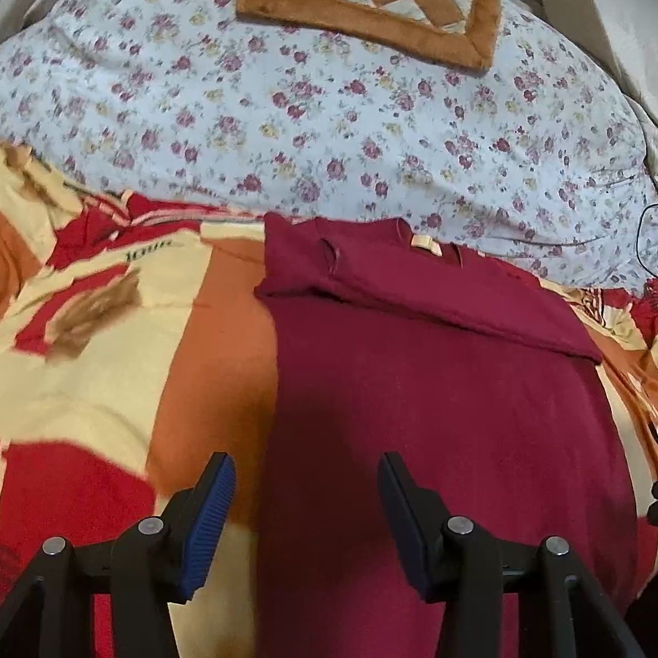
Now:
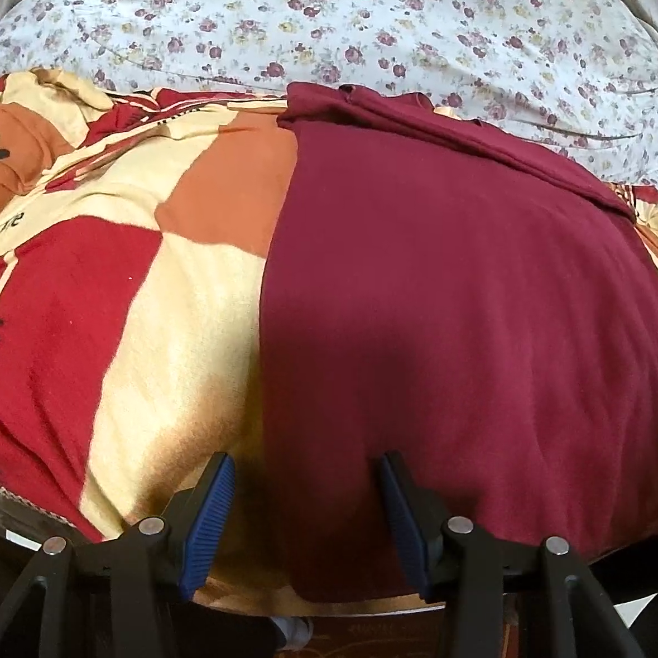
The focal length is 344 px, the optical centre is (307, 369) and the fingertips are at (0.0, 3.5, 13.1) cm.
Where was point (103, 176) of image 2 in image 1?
[79, 359]
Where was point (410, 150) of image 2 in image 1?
[388, 329]
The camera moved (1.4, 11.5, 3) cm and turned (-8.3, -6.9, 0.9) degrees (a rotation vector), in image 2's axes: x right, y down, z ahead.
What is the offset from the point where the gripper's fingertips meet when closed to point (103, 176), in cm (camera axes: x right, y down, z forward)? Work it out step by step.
Match in image 1: (79, 359)
Lens distortion: too large to triangulate
Depth ~ 19.7 cm
Right of the camera ~ -15.6 cm
Down from the camera ~ -14.8 cm
Offset = (right, down, depth) - fingertips = (-15.6, -14.8, 19.7) - (0.0, 3.5, 13.1) = (-15.6, -18.3, 6.6) cm
Between the fingers? no
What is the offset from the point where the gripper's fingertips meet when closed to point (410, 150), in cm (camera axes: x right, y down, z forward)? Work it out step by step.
Match in image 1: (388, 329)
Lens distortion: too large to triangulate
Depth ~ 22.6 cm
Right of the camera ~ 8.2 cm
Down from the camera ~ -17.6 cm
Offset = (right, down, depth) - fingertips = (8.2, -17.6, 22.6) - (0.0, 3.5, 13.1) = (8.2, -21.1, 9.5) cm
Between the fingers? no
